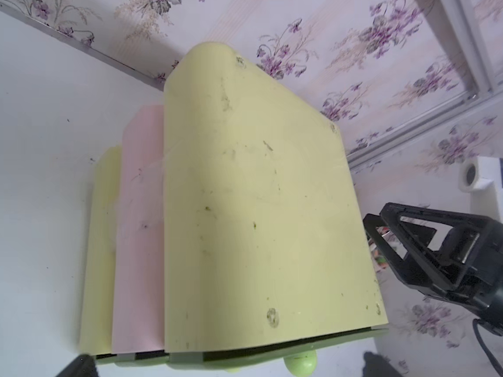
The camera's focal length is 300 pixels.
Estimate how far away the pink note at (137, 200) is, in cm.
22.6
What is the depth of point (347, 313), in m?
0.221
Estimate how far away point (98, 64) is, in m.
0.422
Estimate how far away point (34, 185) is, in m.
0.311
